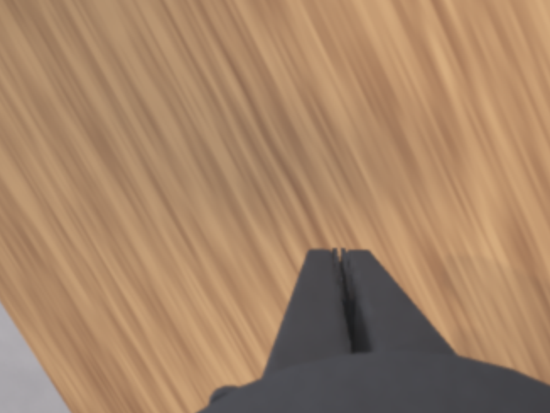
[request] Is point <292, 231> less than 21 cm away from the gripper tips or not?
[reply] yes
